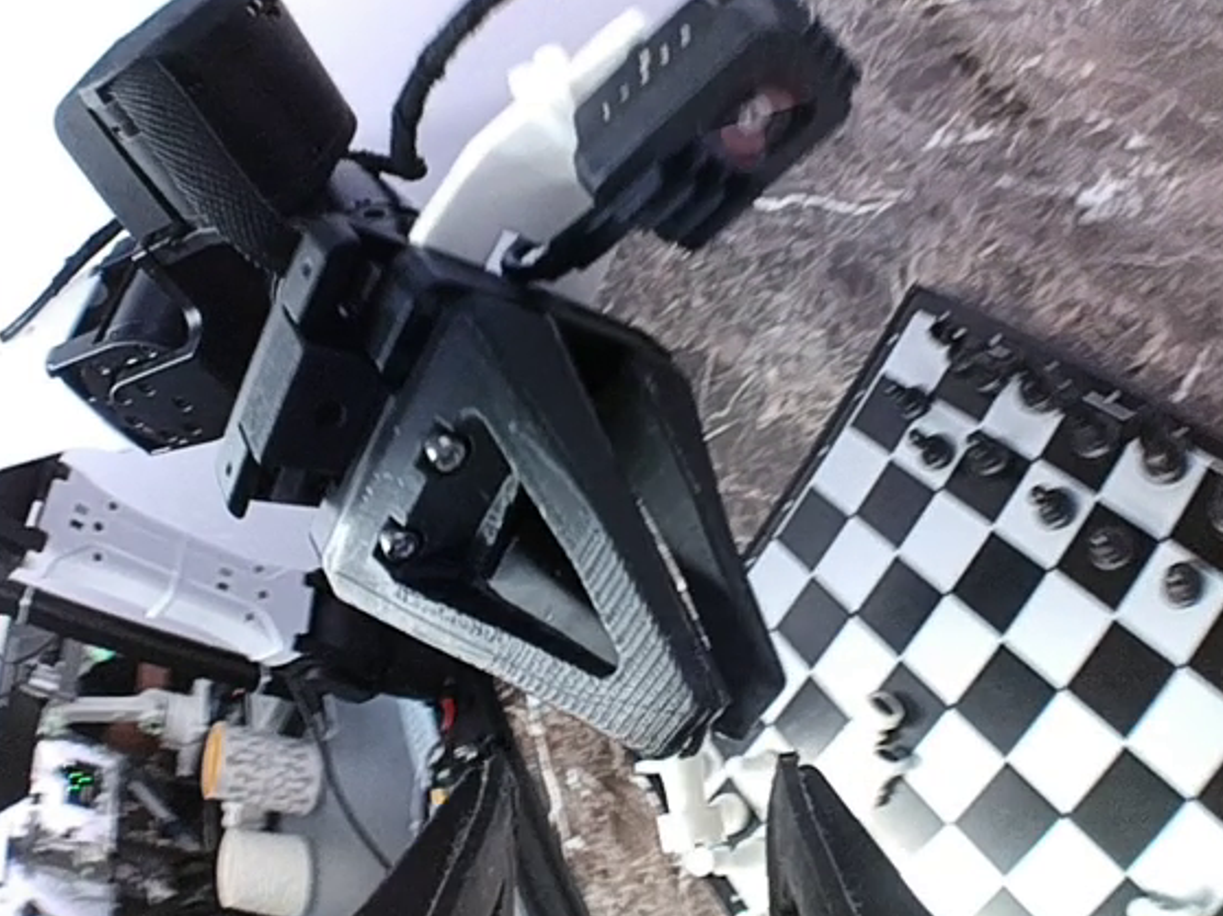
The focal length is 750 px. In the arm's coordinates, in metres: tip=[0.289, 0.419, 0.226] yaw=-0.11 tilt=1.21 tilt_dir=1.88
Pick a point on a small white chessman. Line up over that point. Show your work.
Small white chessman: pixel (1169, 912)
Going straight down, the gripper lands at: (1070, 791)
Offset right in the picture ≈ 0.031 m
Offset up in the picture ≈ -0.049 m
Picture right, in the arm's axes = (cos(yaw), sin(yaw)) = (cos(-0.11), sin(-0.11)) = (0.994, -0.110)
Picture up, in the arm's axes = (-sin(yaw), cos(yaw)) = (0.110, 0.994)
Move = offset right × picture right + offset up × picture up = 0.031 × (0.994, -0.110) + (-0.049) × (0.110, 0.994) = (0.025, -0.052) m
Goal = tip + move = (0.289, 0.419) + (0.025, -0.052) = (0.314, 0.367) m
Distance to move = √(0.025² + (-0.052)²) = 0.058 m
Lined up before moving (within 0.02 m)? 0.058 ≥ 0.02, so no
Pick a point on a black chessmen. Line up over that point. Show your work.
Black chessmen: pixel (1182, 584)
Going straight down, the gripper lands at: (1070, 791)
Offset right in the picture ≈ 0.055 m
Offset up in the picture ≈ 0.057 m
Picture right, in the arm's axes = (cos(yaw), sin(yaw)) = (cos(-0.11), sin(-0.11)) = (0.994, -0.110)
Picture up, in the arm's axes = (-sin(yaw), cos(yaw)) = (0.110, 0.994)
Move = offset right × picture right + offset up × picture up = 0.055 × (0.994, -0.110) + 0.057 × (0.110, 0.994) = (0.061, 0.051) m
Goal = tip + move = (0.289, 0.419) + (0.061, 0.051) = (0.350, 0.470) m
Distance to move = √(0.061² + 0.051²) = 0.080 m
Lined up before moving (within 0.02 m)? 0.080 ≥ 0.02, so no
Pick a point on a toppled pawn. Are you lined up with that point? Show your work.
Toppled pawn: pixel (934, 450)
Going straight down, the gripper lands at: (1070, 791)
Offset right in the picture ≈ -0.026 m
Offset up in the picture ≈ 0.146 m
Picture right, in the arm's axes = (cos(yaw), sin(yaw)) = (cos(-0.11), sin(-0.11)) = (0.994, -0.110)
Picture up, in the arm's axes = (-sin(yaw), cos(yaw)) = (0.110, 0.994)
Move = offset right × picture right + offset up × picture up = -0.026 × (0.994, -0.110) + 0.146 × (0.110, 0.994) = (-0.010, 0.148) m
Goal = tip + move = (0.289, 0.419) + (-0.010, 0.148) = (0.279, 0.567) m
Distance to move = √((-0.010)² + 0.148²) = 0.148 m
Lined up (within 0.02 m)? 0.148 ≥ 0.02, so no
